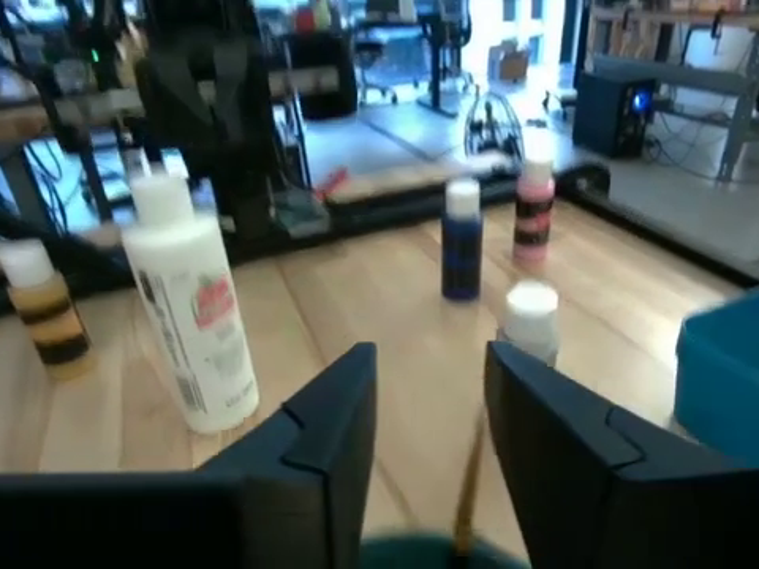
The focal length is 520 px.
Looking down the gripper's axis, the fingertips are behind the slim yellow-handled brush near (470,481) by 13.3 cm.
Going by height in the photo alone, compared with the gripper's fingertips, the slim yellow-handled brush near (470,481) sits lower.
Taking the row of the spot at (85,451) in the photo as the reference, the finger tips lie above it.
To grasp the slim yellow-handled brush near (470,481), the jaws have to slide right.
